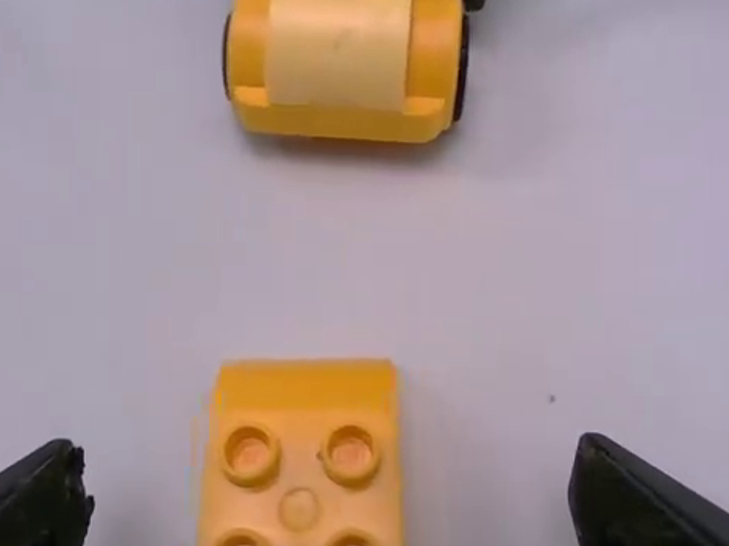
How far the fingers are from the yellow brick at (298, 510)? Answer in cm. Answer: 0.7
